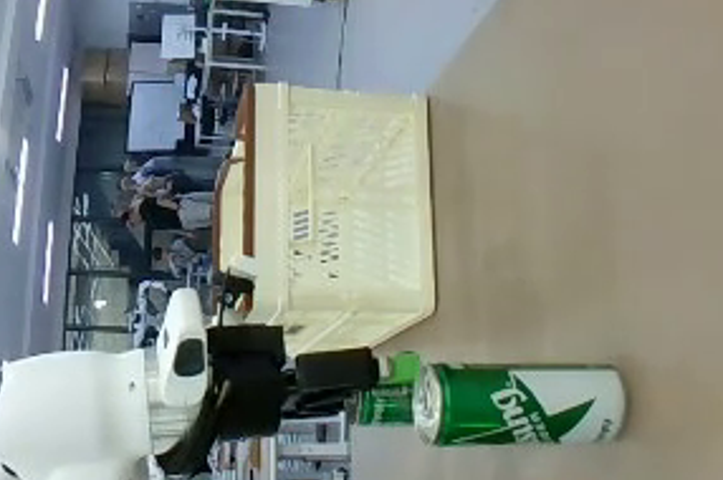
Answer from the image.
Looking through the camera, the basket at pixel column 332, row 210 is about 95 cm away.
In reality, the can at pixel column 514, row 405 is 5 cm wide.
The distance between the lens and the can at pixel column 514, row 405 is 56 cm.
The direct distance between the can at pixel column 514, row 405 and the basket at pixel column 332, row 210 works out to 44 cm.
